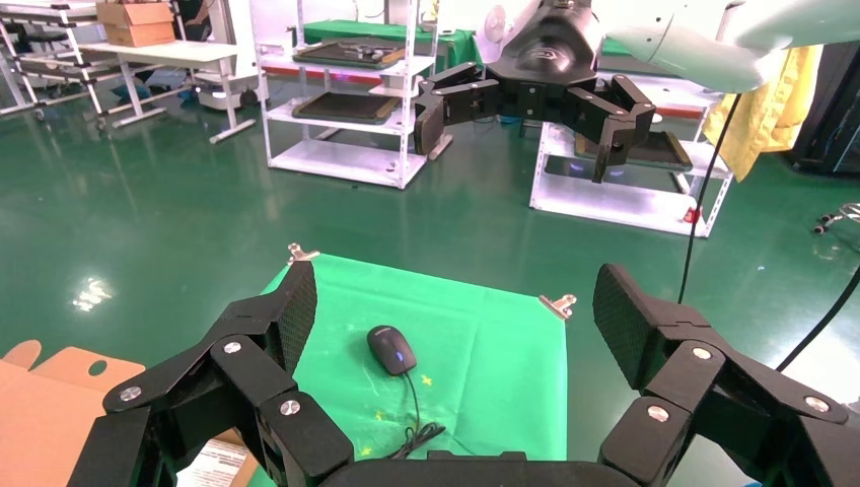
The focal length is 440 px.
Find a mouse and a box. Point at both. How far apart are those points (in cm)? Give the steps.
Mouse: at (386, 340), depth ≈ 72.4 cm
Box: at (138, 22), depth ≈ 276.5 cm
Gap in the image plane ≈ 238.1 cm
Depth gap = 276.5 - 72.4 = 204.1 cm
Total distance = √(gap in the image plane² + depth gap²) = √(238.1² + 204.1²) = 313.6 cm
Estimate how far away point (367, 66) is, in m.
2.231
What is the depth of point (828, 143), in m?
2.713
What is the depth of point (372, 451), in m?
0.602
